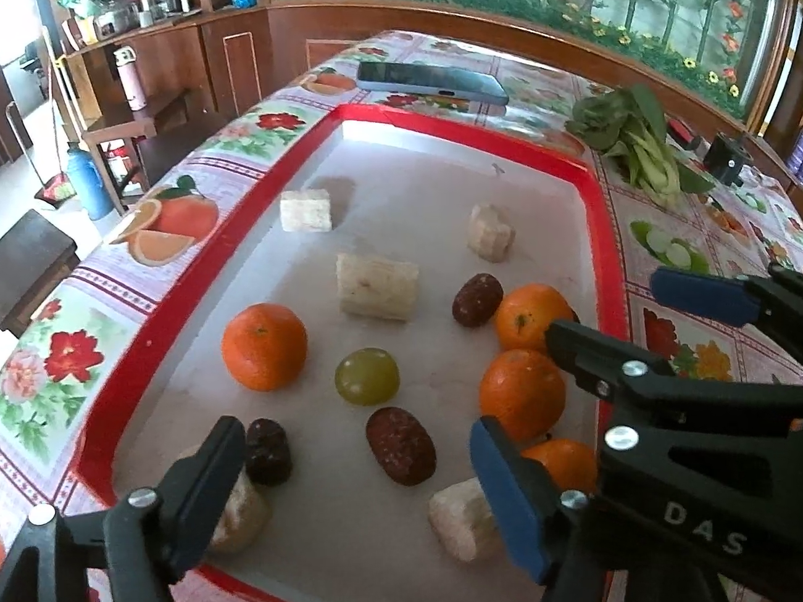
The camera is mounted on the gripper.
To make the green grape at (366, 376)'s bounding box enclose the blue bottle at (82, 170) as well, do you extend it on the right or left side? left
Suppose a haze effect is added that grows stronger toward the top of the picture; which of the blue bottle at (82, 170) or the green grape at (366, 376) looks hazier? the blue bottle
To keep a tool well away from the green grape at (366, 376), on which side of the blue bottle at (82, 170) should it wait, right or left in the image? left
